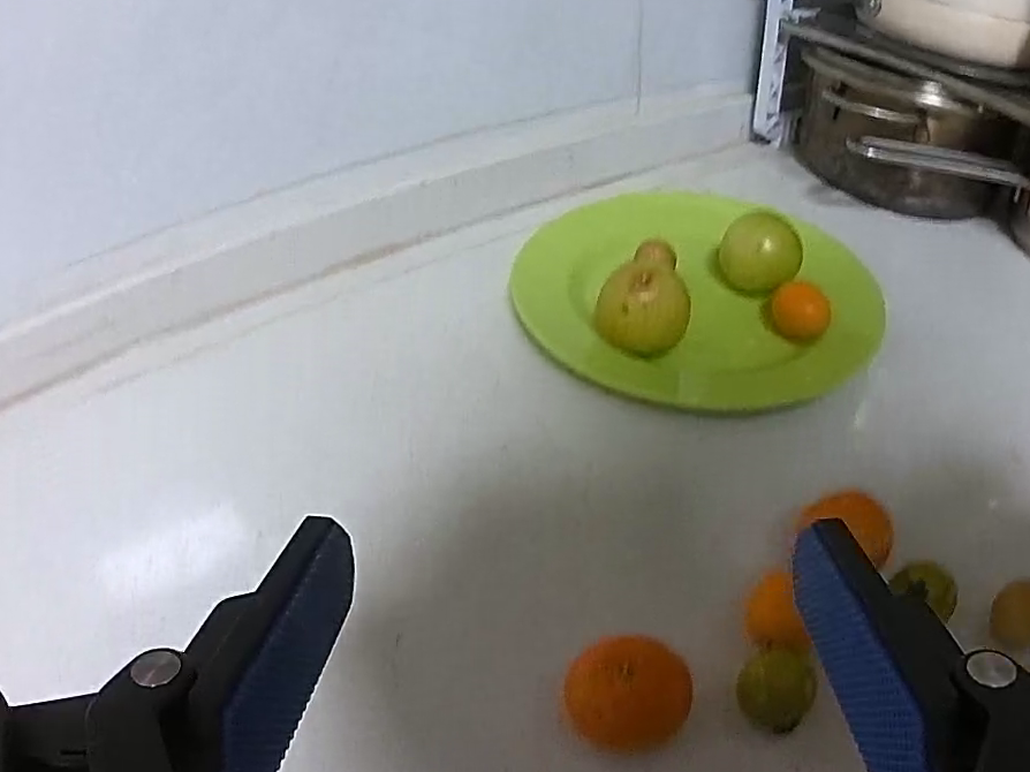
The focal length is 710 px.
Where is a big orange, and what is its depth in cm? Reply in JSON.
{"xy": [628, 689], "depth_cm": 20.0}
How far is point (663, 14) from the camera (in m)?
0.514
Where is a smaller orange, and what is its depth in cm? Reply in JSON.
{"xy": [775, 622], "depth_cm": 22.8}
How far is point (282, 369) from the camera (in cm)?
36.7
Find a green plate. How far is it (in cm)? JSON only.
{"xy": [731, 362], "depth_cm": 36.9}
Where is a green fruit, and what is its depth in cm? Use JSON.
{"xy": [775, 689], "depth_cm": 20.7}
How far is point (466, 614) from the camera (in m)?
0.256
